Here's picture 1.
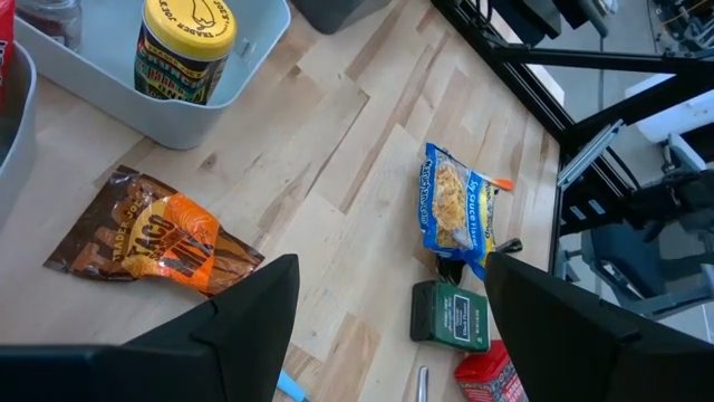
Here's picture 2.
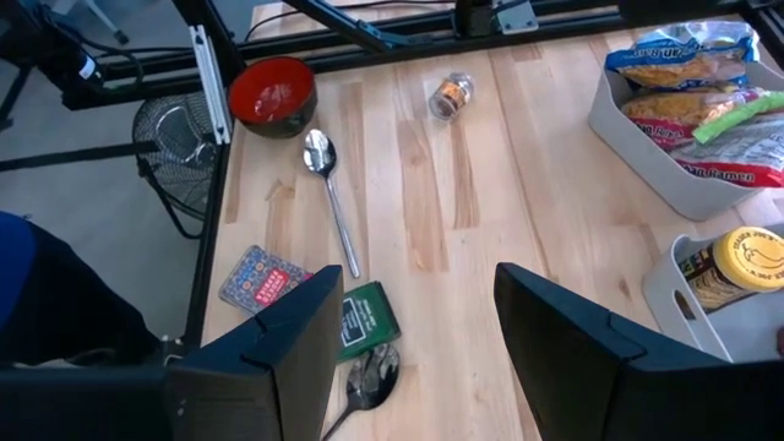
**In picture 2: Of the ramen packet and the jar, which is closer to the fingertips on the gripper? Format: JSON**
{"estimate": "jar"}

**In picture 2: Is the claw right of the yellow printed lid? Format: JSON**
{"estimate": false}

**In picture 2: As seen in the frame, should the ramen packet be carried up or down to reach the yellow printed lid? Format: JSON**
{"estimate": "down"}

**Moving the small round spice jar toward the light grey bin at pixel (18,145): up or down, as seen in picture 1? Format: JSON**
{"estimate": "down"}

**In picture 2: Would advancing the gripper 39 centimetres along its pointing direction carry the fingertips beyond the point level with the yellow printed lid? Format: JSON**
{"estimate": true}

